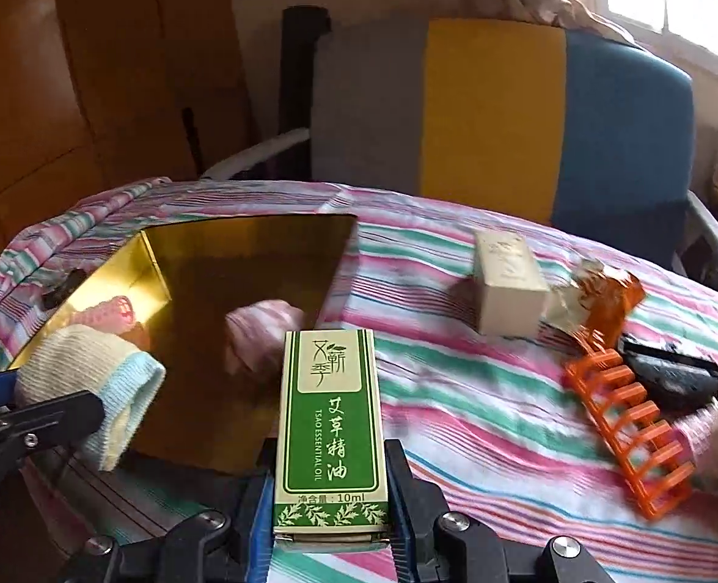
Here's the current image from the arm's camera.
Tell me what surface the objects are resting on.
They are on a surface covered with a colorful striped cloth.

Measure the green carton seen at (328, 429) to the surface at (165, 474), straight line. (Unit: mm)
128

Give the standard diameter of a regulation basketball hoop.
A regulation basketball hoop is about 46 cm (18 inches) in diameter.

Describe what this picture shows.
A gripper holds a small green and cream essential oil box above a striped cloth, with a gold-lined open box, a cream box, an orange plastic item and other small things around it.

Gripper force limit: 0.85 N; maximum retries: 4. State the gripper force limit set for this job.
0.85 N

